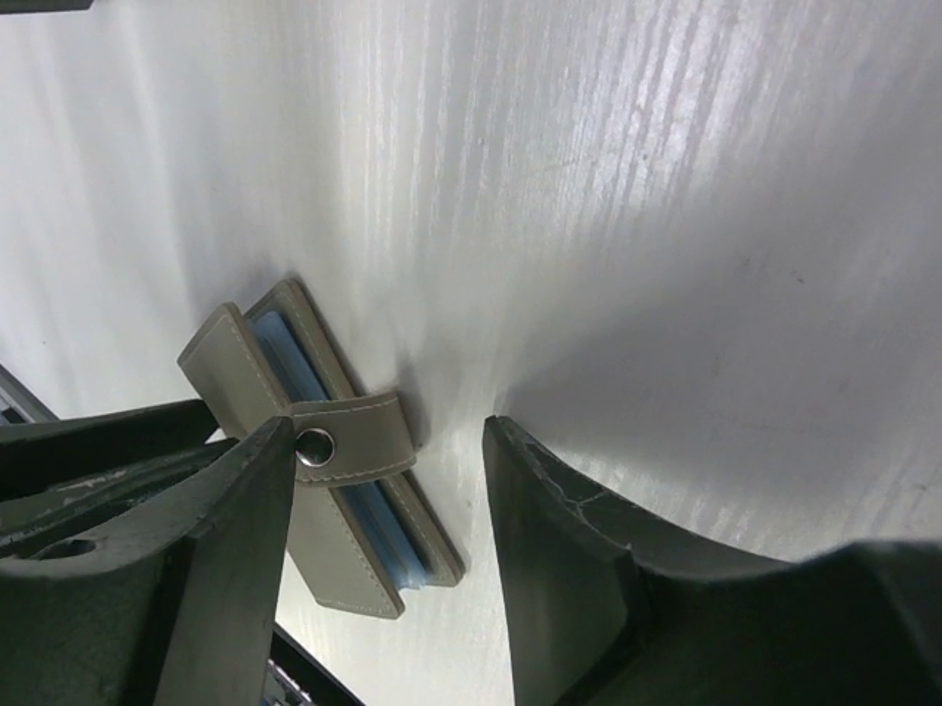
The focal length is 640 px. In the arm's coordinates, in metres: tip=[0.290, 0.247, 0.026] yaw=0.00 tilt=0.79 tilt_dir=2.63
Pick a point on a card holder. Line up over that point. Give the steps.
Card holder: pixel (348, 555)
Going straight down, the gripper lands at: (441, 390)
Gap right in the picture ≈ -0.021 m
Gap up in the picture ≈ -0.061 m
Picture right, in the arm's axes = (cos(yaw), sin(yaw)) = (cos(0.00), sin(0.00)) = (1.000, 0.000)
Picture up, in the arm's axes = (-sin(yaw), cos(yaw)) = (0.000, 1.000)
Move = gap right × picture right + gap up × picture up = -0.021 × (1.000, 0.000) + (-0.061) × (0.000, 1.000) = (-0.021, -0.061) m
Goal = tip + move = (0.290, 0.247) + (-0.021, -0.061) = (0.269, 0.186) m
Length of the move = √((-0.021)² + (-0.061)²) = 0.065 m
Already lined up (within 0.02 m)? 0.065 ≥ 0.02, so no
